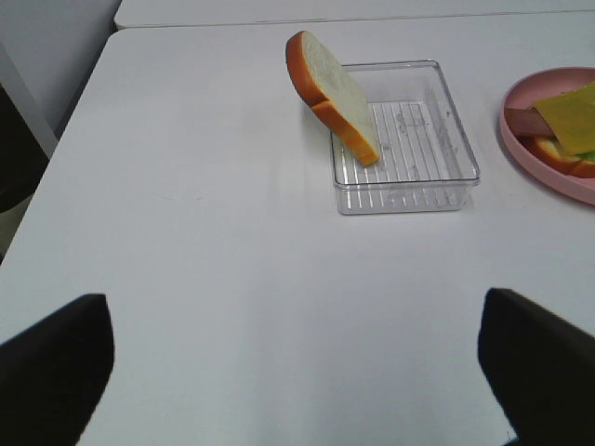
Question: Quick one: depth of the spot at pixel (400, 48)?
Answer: about 0.644 meters

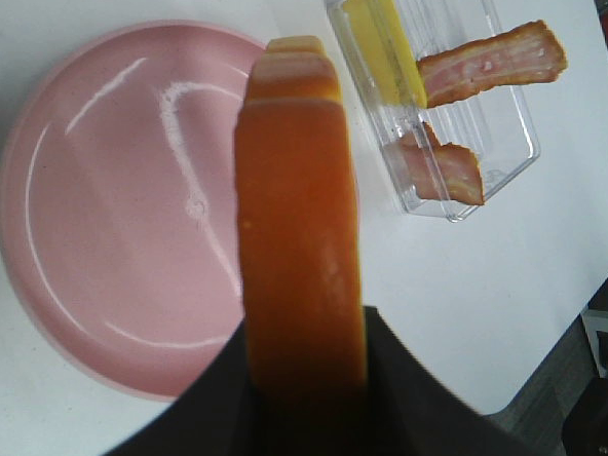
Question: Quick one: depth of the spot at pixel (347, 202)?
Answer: about 0.076 meters

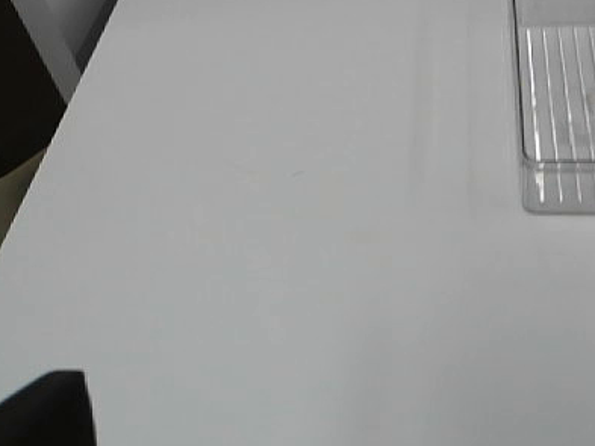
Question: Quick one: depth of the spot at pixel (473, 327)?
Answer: about 0.397 meters

